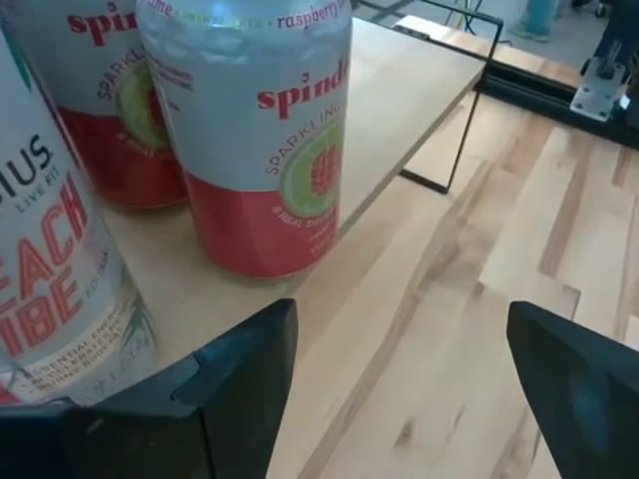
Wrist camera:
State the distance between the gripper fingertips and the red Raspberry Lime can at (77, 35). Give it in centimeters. approx 14.3 cm
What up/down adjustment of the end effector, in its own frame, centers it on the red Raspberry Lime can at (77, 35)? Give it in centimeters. 7.2 cm up
